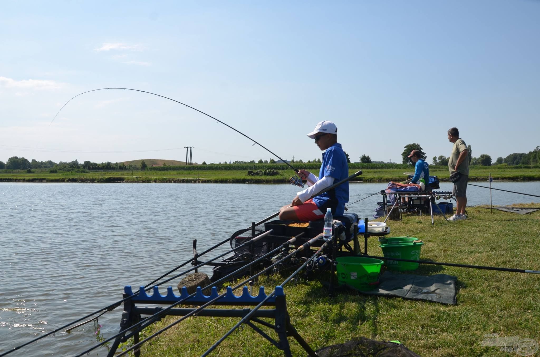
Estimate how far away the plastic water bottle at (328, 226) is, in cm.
459.4
